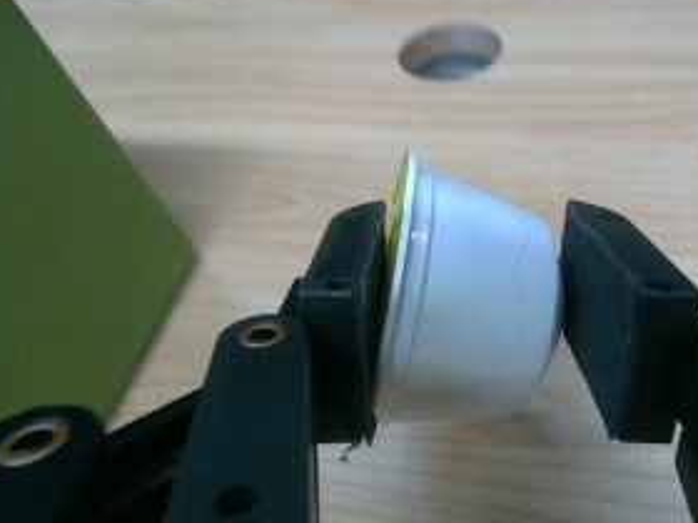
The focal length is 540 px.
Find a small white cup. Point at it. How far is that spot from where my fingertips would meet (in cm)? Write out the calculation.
Where the fingertips would meet: at (463, 255), depth ≈ 11.2 cm
Small white cup: at (469, 337), depth ≈ 7.8 cm
Forward = object depth - fingertip depth = 7.8 - 11.2 = -3.4 cm
Right of the fingertips ≈ -0.2 cm
Down from the fingertips ≈ 1.0 cm
Distance = √(forward² + right² + down²) = √((-3.4)² + (-0.2)² + 1.0²) = 3.5 cm
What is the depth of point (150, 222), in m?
0.170
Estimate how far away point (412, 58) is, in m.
0.271
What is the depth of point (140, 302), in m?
0.167
